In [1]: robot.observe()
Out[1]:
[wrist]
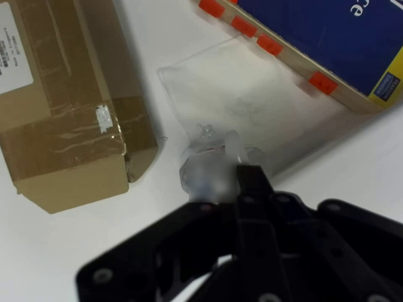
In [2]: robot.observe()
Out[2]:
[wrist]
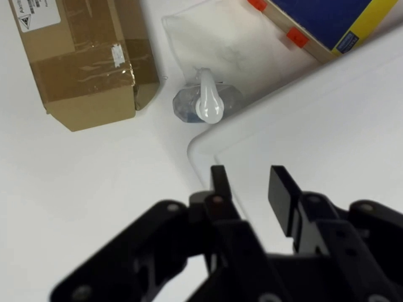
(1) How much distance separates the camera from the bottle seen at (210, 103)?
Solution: 250 millimetres
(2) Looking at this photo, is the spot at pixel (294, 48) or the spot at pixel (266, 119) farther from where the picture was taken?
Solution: the spot at pixel (294, 48)
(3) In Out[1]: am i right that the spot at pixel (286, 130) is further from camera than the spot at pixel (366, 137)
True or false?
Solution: true
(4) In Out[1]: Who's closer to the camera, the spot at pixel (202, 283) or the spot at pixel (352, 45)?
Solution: the spot at pixel (202, 283)
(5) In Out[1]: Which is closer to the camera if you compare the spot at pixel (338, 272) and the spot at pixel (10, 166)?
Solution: the spot at pixel (338, 272)
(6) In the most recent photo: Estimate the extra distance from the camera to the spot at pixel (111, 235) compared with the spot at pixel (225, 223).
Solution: 363 millimetres
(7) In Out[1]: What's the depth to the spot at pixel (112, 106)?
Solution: 277 millimetres
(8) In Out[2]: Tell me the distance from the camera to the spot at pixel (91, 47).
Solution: 348 millimetres
